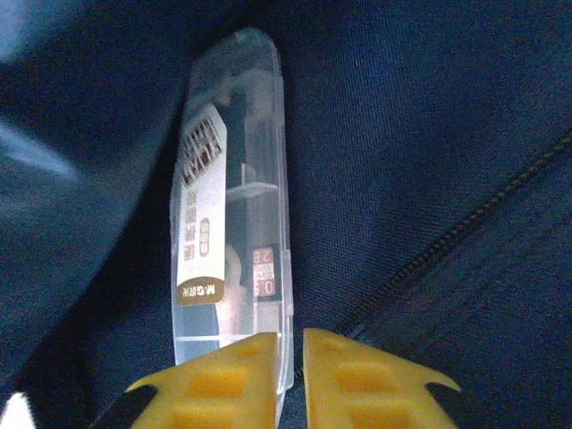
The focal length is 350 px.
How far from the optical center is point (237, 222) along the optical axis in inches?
4.75

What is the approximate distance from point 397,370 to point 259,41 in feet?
0.391

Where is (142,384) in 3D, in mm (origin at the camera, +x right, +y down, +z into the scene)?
(-27, 32, 65)

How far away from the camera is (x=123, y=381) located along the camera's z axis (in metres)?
0.152

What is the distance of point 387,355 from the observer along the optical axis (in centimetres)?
7.4

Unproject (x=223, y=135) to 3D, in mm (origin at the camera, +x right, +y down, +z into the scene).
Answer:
(-24, -30, 130)

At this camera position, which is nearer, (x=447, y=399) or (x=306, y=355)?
(x=447, y=399)

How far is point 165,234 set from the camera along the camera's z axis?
0.153 meters

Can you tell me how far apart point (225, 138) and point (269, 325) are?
68 millimetres

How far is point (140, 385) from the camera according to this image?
0.211 feet

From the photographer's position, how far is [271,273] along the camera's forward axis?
0.115 metres

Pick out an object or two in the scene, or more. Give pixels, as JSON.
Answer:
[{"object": "bag", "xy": [429, 134]}, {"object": "clear plastic stationery case", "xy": [231, 206]}]

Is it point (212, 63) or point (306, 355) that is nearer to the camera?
point (306, 355)

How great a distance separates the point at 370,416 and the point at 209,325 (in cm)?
7.3

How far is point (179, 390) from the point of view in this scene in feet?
0.207

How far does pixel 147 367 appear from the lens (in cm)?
14.7

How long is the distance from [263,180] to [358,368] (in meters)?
0.071
